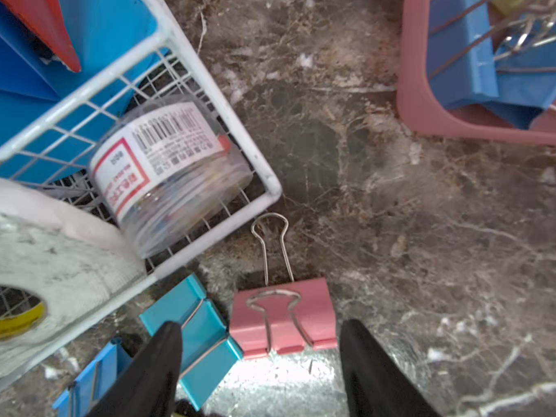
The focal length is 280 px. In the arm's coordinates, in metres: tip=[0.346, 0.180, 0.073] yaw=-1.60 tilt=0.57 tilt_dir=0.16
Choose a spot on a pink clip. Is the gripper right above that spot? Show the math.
Pink clip: at (283, 318)
Spot straight below the gripper: (270, 293)
Error right in the image ≈ 0.007 m
Error up in the image ≈ -0.008 m
Image right, in the arm's axes = (cos(yaw), sin(yaw)) = (cos(-1.60), sin(-1.60)) = (-0.029, -1.000)
Image up, in the arm's axes = (-sin(yaw), cos(yaw)) = (1.000, -0.029)
Move = error right × image right + error up × image up = 0.007 × (-0.029, -1.000) + (-0.008) × (1.000, -0.029) = (-0.008, -0.007) m
Goal = tip + move = (0.346, 0.180) + (-0.008, -0.007) = (0.338, 0.173) m
Distance to move = √((-0.008)² + (-0.007)²) = 0.011 m
Lined up (within 0.02 m)? 0.011 < 0.02, so yes
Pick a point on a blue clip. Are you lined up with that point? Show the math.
Blue clip: at (212, 350)
Spot straight below the gripper: (270, 293)
Error right in the image ≈ -0.030 m
Error up in the image ≈ -0.028 m
Image right, in the arm's axes = (cos(yaw), sin(yaw)) = (cos(-1.60), sin(-1.60)) = (-0.029, -1.000)
Image up, in the arm's axes = (-sin(yaw), cos(yaw)) = (1.000, -0.029)
Move = error right × image right + error up × image up = -0.030 × (-0.029, -1.000) + (-0.028) × (1.000, -0.029) = (-0.027, 0.031) m
Goal = tip + move = (0.346, 0.180) + (-0.027, 0.031) = (0.319, 0.211) m
Distance to move = √((-0.027)² + 0.031²) = 0.041 m
Lined up (within 0.02 m)? 0.041 ≥ 0.02, so no
